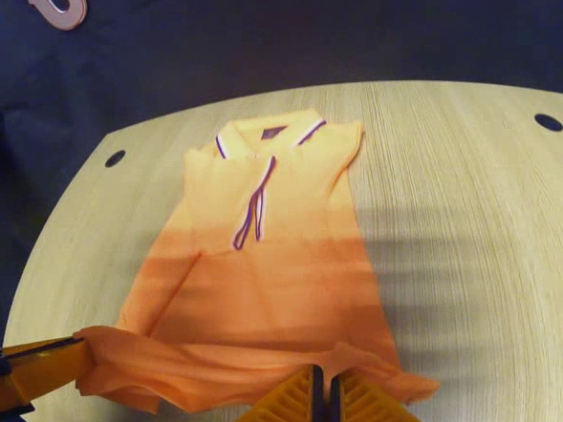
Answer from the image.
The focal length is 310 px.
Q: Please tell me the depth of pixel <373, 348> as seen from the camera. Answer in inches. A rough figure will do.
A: 9 in
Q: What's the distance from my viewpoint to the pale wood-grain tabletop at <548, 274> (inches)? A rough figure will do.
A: 8 in
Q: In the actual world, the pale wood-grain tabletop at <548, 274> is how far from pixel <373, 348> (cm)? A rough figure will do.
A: 20 cm
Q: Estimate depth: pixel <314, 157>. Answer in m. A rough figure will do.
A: 0.42 m
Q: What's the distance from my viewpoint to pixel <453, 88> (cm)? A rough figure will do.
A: 49 cm
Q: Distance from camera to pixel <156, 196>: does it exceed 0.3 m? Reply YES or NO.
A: YES
